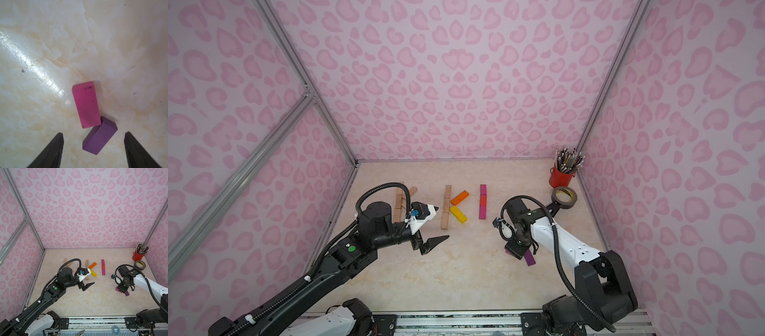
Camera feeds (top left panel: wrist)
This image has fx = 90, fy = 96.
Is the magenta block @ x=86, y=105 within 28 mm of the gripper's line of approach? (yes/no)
Yes.
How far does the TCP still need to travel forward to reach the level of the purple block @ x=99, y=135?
~3.5 cm.
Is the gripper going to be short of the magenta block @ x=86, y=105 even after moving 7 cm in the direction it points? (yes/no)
No.
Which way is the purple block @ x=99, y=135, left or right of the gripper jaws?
Right.
